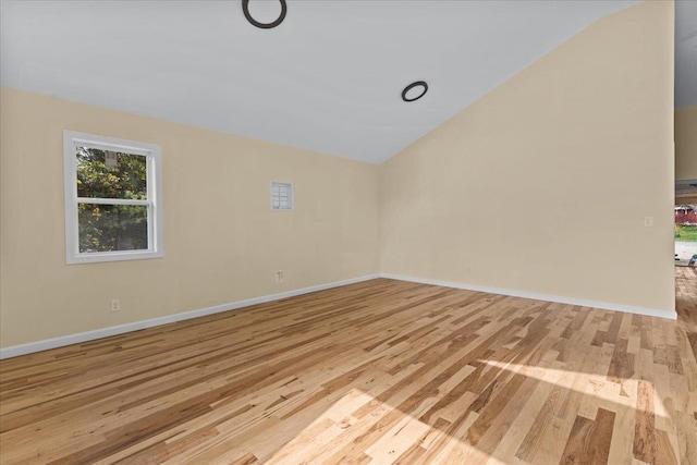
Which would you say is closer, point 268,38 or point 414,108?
point 268,38

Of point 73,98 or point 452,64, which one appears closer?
point 73,98

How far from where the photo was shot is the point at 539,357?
2.59m

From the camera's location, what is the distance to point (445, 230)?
550cm

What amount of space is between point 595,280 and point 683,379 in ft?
7.10

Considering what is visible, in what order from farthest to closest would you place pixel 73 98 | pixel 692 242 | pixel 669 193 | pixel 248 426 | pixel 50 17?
pixel 692 242 > pixel 669 193 > pixel 73 98 > pixel 50 17 > pixel 248 426

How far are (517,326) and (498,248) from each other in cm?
179

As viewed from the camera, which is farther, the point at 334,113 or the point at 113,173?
the point at 334,113

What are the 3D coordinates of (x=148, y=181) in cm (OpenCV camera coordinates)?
(-229, -59, 347)

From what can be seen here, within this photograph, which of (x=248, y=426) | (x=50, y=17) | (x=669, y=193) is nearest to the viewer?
(x=248, y=426)

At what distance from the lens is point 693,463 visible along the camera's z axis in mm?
1433

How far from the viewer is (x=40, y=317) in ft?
9.20

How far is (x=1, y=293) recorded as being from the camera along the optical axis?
8.61 ft

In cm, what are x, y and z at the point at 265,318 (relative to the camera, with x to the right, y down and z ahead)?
(-102, 105, 370)

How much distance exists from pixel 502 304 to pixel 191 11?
4.78 m

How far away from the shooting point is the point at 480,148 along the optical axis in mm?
5074

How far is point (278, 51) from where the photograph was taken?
3055 millimetres

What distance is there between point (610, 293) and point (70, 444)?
549 centimetres

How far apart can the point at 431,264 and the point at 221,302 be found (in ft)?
12.0

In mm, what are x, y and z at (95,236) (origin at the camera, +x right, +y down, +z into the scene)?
(-2625, 45, 3145)

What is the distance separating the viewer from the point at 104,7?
2262mm

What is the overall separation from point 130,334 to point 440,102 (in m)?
5.20

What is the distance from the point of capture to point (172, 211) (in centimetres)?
358
